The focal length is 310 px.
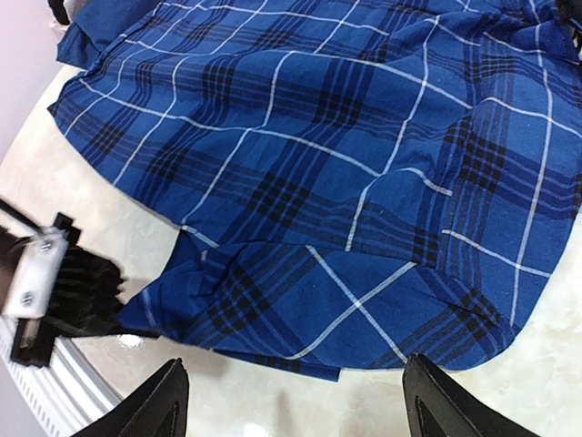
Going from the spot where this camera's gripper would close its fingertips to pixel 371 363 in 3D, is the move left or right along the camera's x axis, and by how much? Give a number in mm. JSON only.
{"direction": "right", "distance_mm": 50}

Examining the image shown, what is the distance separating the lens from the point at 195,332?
19.3 cm

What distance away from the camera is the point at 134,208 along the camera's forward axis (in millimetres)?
292

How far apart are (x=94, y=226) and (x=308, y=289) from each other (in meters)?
0.258

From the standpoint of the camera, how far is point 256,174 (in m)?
0.242

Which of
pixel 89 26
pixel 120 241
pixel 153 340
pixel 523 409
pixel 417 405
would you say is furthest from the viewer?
pixel 89 26

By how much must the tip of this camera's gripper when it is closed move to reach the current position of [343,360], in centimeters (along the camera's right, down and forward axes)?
(3.1, 3.9, 9.1)

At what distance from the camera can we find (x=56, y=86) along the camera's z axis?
0.463 metres

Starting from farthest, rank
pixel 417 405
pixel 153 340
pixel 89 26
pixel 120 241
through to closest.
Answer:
1. pixel 89 26
2. pixel 120 241
3. pixel 153 340
4. pixel 417 405

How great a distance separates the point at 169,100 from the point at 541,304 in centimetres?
41.3

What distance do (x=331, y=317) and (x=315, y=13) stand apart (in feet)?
1.108

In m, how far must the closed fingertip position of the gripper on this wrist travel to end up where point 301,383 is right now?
0.128

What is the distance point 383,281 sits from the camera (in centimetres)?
18.7

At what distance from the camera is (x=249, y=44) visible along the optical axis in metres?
0.326

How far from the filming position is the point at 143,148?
0.985ft

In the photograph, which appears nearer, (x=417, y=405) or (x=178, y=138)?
(x=417, y=405)

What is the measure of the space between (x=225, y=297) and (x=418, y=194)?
0.490 feet

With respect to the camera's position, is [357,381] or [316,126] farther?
[316,126]

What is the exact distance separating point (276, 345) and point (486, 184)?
186mm

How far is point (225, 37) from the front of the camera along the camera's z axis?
13.59 inches

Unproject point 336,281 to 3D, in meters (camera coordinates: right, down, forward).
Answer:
(0.028, 0.041, 0.193)

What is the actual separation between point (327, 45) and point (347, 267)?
0.780 feet

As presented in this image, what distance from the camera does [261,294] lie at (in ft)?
0.641

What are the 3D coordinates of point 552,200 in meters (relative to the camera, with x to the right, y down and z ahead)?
(0.194, -0.013, 0.175)

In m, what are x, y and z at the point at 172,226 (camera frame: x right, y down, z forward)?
(-0.111, 0.008, 0.272)

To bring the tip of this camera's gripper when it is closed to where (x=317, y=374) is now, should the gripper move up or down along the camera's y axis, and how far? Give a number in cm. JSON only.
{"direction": "down", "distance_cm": 5.8}

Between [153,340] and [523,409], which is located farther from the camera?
[153,340]
